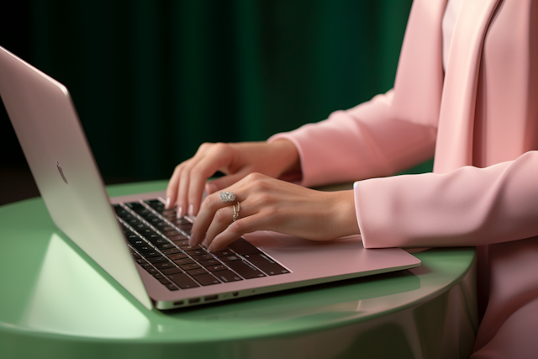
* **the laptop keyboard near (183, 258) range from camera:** 32 in
